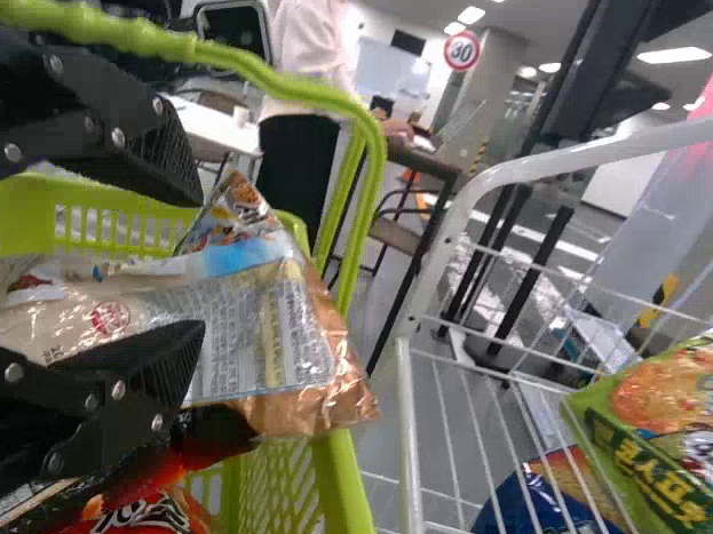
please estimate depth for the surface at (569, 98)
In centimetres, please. I'd estimate 173.0 centimetres.
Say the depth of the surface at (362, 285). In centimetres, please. 274.3 centimetres from the camera.
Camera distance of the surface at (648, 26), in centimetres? Around 155.7 centimetres.
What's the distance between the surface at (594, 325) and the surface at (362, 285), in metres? Roughly 1.288 metres in a straight line.
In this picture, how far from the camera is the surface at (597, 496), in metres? Maybe 0.309 metres.
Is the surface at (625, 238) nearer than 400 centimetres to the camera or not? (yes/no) yes
